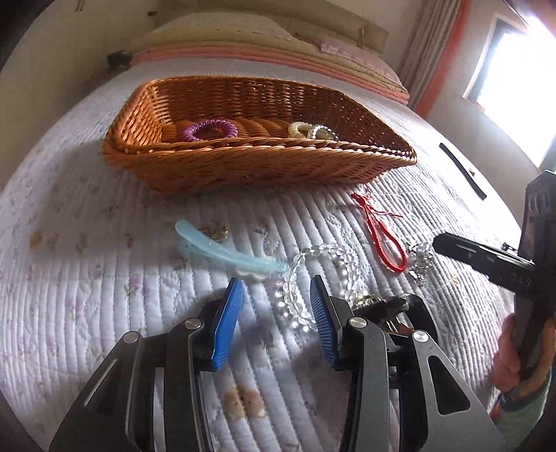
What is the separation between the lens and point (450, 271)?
0.180m

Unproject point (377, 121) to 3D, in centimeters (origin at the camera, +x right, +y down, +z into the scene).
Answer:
(12.7, -13.8, 22.6)

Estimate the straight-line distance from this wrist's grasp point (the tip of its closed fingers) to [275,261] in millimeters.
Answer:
20

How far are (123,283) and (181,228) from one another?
5.4 centimetres

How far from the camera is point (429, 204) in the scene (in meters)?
0.256

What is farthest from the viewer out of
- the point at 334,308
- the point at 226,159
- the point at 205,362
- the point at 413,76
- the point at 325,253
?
the point at 413,76

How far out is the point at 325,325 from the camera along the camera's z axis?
0.086 metres

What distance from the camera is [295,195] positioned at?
190 mm

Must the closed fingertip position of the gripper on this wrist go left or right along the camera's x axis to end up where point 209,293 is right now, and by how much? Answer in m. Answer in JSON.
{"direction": "left", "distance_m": 0.041}

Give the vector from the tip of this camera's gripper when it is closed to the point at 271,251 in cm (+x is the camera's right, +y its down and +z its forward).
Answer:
(-0.4, -2.0, 1.8)

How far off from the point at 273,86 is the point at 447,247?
27.2 centimetres

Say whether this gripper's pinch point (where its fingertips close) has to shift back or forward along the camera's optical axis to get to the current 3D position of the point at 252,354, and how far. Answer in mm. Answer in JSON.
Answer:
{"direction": "back", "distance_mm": 28}

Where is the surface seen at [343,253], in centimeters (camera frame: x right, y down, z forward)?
(5.1, 1.8, 16.2)

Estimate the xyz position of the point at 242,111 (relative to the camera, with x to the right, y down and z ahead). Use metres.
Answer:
(-0.046, -0.153, 0.244)

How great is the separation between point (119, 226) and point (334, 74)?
1.267 metres

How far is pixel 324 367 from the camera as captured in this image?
106 mm

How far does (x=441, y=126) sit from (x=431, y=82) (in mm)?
431

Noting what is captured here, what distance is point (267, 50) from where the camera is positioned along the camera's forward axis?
2.550 ft

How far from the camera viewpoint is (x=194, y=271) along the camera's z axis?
126 millimetres

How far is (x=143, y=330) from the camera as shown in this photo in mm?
94

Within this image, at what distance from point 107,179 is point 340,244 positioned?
22.0 cm

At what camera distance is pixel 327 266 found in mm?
152

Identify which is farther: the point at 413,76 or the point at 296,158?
the point at 413,76

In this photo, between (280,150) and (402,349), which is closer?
(402,349)

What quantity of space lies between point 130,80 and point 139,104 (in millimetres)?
469

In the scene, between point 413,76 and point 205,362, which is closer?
point 205,362

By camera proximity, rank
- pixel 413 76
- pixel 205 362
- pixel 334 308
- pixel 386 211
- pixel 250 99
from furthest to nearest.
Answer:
pixel 413 76 → pixel 250 99 → pixel 386 211 → pixel 334 308 → pixel 205 362
